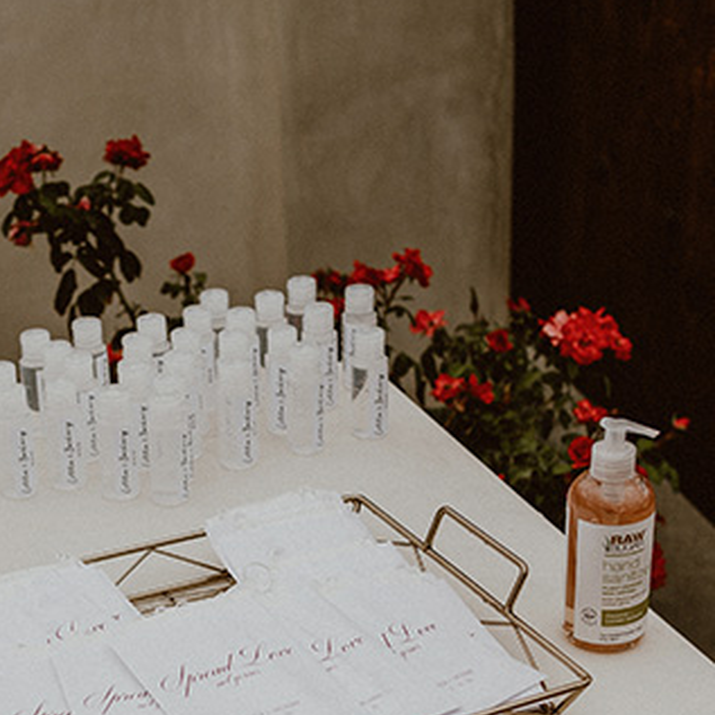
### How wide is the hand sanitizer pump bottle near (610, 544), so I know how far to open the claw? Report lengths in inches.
2.1 in

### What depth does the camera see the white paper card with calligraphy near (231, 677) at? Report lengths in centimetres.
140.9 cm

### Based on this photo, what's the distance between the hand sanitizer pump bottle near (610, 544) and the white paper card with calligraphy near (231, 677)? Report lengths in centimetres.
25.5 cm

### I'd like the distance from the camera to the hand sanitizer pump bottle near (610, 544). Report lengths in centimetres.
139.8 cm

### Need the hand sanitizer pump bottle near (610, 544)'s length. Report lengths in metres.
0.148 m

